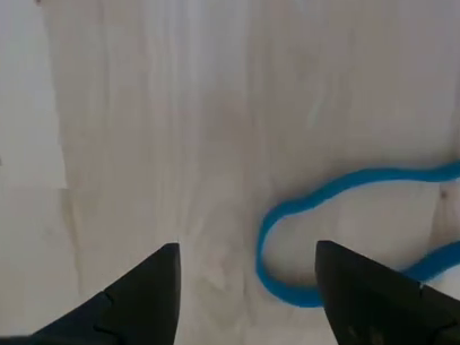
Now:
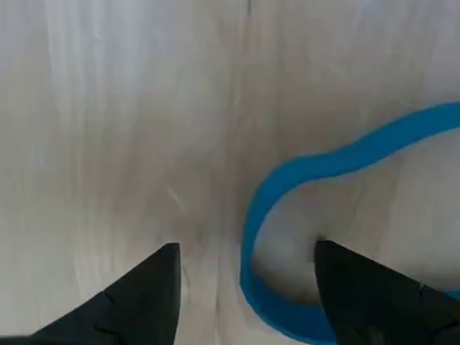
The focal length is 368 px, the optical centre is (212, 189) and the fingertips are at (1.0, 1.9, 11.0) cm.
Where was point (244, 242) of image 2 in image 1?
[256, 250]
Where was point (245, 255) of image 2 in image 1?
[257, 257]
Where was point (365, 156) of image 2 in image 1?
[319, 198]
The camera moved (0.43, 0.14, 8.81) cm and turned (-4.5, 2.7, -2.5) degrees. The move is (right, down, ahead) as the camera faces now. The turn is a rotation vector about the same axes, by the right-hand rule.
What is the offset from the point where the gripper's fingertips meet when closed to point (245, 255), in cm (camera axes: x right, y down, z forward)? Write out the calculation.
Same point in image 1: (257, 257)
Lens distortion: small
Corrected for the turn = (257, 257) rotated by (4.5, -2.7, 2.5) degrees = (237, 229)
Disparity in y = 229 - 255 = -26 px
Pixels from centre = 229 - 189 = 40 px
Depth = (focal length * move down - pixels from centre * move ahead) / disparity = (368 * 0.14 - 40 * 8.81) / (-26) = (51.52 - 352.4) / (-26) = -300.88 / (-26) = 11.6 cm
Right of the camera = (x - centre x) * depth / focal length = (245 - 212) * 11.6 / 368 = 1.0 cm
Down from the camera = (y - centre y) * depth / focal length = (255 - 189) * 11.6 / 368 = 2.1 cm
Offset = (right, down, depth) - fingertips = (1.0, 2.1, 11.6) - (1.0, 1.9, 11.0) = (0.0, 0.2, 0.6) cm
Between the fingers? yes
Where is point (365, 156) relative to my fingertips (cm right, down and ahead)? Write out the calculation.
Same point in image 1: (319, 198)
Lens distortion: small
Corrected for the turn = (319, 198) rotated by (4.5, -2.7, 2.5) degrees = (301, 173)
Disparity in x = 301 - 365 = -64 px
Pixels from centre = 301 - 212 = 89 px
Depth = (focal length * move right - pixels from centre * move ahead) / disparity = (368 * 0.43 - 89 * 8.81) / (-64) = (158.24 - 784.09) / (-64) = -625.85 / (-64) = 9.8 cm
Right of the camera = (x - centre x) * depth / focal length = (365 - 212) * 9.8 / 368 = 4.1 cm
Down from the camera = (y - centre y) * depth / focal length = (156 - 189) * 9.8 / 368 = -0.9 cm
Offset = (right, down, depth) - fingertips = (4.1, -0.9, 9.8) - (1.0, 1.9, 11.0) = (3.1, -2.8, -1.2) cm
Between the fingers? no
